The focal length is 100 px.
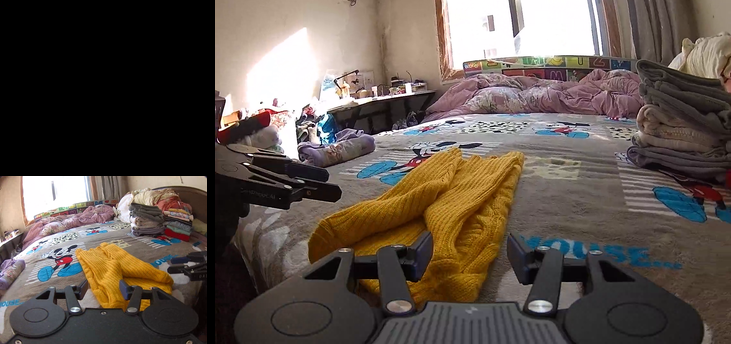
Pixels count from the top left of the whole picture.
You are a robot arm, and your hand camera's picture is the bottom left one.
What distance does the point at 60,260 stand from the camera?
43.6cm

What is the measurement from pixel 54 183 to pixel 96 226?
143.7 centimetres

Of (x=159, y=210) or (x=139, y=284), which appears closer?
(x=139, y=284)

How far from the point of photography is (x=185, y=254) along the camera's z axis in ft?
1.081

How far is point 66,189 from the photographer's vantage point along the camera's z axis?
1437 mm

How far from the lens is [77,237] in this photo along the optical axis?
2.527 feet

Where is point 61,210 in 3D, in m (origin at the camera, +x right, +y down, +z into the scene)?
(-0.782, -0.904, 1.495)

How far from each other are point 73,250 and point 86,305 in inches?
14.73

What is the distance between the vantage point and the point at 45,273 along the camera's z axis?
0.341 m

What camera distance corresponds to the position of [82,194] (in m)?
1.612

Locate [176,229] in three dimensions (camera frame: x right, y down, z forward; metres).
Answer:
(0.492, -0.203, 0.493)

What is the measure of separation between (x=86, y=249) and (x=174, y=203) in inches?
36.77

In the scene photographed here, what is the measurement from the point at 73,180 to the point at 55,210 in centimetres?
76.5

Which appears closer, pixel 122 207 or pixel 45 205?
pixel 122 207

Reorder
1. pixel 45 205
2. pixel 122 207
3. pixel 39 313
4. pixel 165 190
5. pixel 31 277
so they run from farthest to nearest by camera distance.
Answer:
1. pixel 45 205
2. pixel 122 207
3. pixel 165 190
4. pixel 31 277
5. pixel 39 313

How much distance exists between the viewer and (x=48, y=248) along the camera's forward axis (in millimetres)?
661

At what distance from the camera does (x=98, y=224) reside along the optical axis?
1294 mm

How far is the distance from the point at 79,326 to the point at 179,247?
55.1 centimetres

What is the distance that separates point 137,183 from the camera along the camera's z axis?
137.7 centimetres

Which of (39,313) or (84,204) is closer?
(39,313)

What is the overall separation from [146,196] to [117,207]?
2.501ft

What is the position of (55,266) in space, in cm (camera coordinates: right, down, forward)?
(-21.8, 3.1, 38.9)

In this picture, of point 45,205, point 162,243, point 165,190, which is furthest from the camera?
point 45,205
